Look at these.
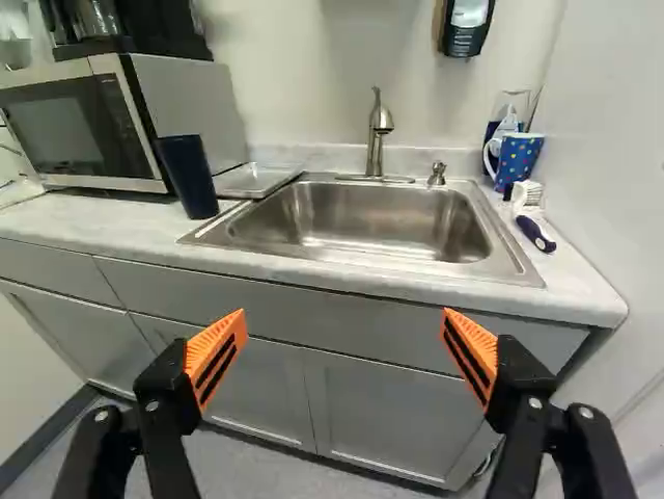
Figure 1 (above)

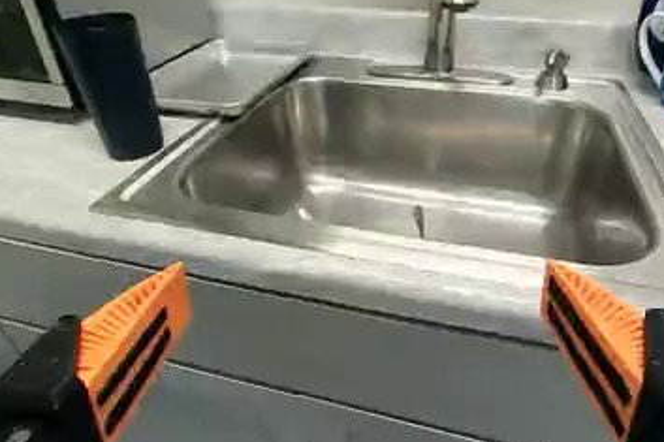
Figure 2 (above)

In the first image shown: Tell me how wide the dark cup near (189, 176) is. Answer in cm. 8.0 centimeters.
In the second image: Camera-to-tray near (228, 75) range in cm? 80.2 centimeters.
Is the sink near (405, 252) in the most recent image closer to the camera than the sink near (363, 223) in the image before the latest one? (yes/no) Yes.
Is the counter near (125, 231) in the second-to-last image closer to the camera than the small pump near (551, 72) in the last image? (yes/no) Yes.
